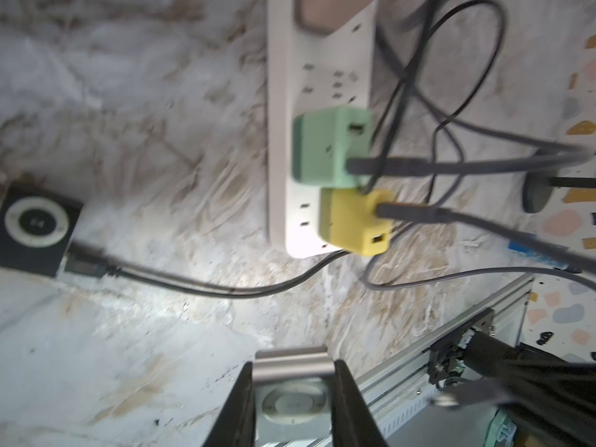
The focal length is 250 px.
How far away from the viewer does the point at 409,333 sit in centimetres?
36.1

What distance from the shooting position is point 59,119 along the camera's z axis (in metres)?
0.128

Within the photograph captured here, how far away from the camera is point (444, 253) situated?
37.1 centimetres

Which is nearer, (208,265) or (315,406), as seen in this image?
(315,406)

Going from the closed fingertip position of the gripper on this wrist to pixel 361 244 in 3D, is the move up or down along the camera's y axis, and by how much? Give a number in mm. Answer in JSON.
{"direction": "up", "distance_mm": 40}

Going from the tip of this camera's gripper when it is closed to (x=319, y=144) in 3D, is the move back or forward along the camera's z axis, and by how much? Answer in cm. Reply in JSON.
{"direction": "forward", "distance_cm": 5.3}

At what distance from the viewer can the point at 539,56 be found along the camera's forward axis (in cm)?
41.0

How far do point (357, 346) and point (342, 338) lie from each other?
33mm

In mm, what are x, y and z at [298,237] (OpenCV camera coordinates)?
(0, 10, 188)

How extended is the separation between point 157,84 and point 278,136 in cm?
7.7

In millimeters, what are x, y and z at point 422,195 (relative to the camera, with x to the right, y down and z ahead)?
(151, -31, 312)

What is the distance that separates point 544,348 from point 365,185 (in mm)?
809

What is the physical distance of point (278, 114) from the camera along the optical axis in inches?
6.75

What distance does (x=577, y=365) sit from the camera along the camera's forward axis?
0.106 meters

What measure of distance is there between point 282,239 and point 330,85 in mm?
108

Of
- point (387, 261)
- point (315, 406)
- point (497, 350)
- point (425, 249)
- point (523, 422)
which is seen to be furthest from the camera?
point (497, 350)

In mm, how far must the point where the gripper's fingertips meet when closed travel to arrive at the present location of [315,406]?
23

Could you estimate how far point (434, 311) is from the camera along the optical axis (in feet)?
1.274

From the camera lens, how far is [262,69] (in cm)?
18.0

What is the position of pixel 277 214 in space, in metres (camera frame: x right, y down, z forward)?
(-0.016, -0.006, 0.189)

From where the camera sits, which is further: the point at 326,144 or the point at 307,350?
the point at 326,144

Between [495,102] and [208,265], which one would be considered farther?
[495,102]

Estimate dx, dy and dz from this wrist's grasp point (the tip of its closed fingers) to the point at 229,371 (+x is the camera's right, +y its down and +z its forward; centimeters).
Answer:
(-5.6, 6.5, 11.6)

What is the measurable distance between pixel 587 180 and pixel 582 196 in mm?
115

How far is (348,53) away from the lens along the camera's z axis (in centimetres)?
18.2

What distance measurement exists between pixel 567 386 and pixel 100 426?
25.9 centimetres

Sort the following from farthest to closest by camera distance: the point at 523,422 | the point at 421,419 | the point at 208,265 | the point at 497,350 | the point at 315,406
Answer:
1. the point at 421,419
2. the point at 497,350
3. the point at 208,265
4. the point at 523,422
5. the point at 315,406
